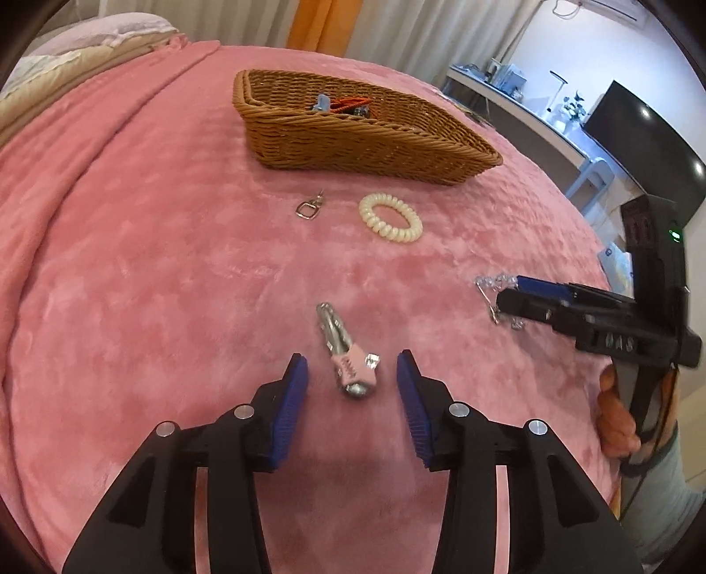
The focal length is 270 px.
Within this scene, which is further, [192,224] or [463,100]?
[463,100]

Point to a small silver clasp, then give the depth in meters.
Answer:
(309,206), 0.186 meters

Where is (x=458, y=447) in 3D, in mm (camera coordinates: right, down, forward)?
(31, 45, 65)

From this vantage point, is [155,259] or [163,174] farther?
[163,174]

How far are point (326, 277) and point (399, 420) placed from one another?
0.087 m

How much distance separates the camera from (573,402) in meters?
0.155

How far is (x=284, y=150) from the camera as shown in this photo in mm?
187

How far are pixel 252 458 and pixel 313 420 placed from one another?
0.149 ft

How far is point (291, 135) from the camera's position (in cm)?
17.1

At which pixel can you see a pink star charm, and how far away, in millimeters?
(349, 369), 122 millimeters

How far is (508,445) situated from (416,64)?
2.352 meters

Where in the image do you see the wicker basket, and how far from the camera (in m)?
(353,146), 0.199 m

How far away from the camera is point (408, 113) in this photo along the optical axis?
337 mm

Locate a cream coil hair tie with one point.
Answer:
[391, 217]

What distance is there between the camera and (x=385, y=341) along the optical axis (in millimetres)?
141

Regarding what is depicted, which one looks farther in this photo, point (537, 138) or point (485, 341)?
point (537, 138)

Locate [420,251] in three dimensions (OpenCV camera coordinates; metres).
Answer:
(0.049, -0.031, 0.194)

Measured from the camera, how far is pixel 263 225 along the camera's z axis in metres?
0.163

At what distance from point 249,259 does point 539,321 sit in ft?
0.604

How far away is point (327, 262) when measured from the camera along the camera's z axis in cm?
16.1

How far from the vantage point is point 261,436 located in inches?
2.75
